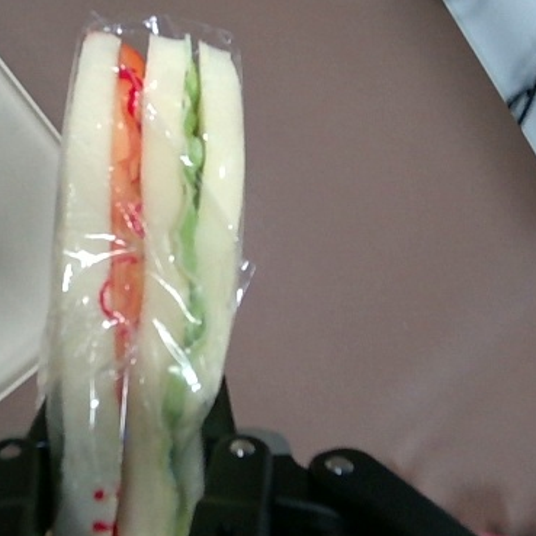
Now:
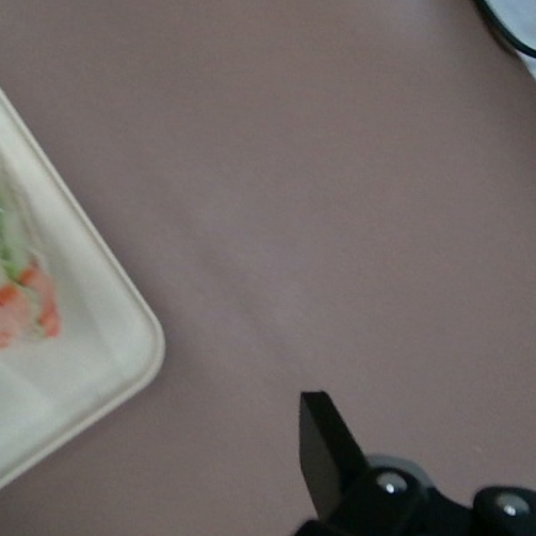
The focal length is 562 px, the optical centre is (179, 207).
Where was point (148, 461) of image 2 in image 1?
hidden
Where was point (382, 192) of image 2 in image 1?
[325, 114]
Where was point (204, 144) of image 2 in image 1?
hidden
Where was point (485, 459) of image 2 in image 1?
[410, 333]
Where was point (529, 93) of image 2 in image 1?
[443, 23]
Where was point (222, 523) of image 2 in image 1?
hidden
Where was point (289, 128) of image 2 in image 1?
[244, 59]
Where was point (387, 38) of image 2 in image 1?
out of view
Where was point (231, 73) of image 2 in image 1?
[190, 9]
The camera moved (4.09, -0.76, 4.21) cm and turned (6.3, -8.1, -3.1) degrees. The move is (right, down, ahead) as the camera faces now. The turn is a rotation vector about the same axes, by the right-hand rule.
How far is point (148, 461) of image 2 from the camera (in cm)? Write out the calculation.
In image 1: hidden, so can't triangulate
Estimated depth: about 38.2 cm
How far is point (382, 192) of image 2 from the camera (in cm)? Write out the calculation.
In image 1: (325, 114)
Lens distortion: small
Corrected for the turn = (325, 114) rotated by (-6.3, 8.1, 3.1) degrees = (415, 184)
Shift in x = 415 - 382 = 33 px
Pixels from centre = 415 - 179 = 236 px
Depth = (focal length * move right - pixels from centre * move ahead) / shift = (562 * 4.09 - 236 * 4.21) / 33 = (2298.58 - 993.56) / 33 = 1305.02 / 33 = 39.5 cm
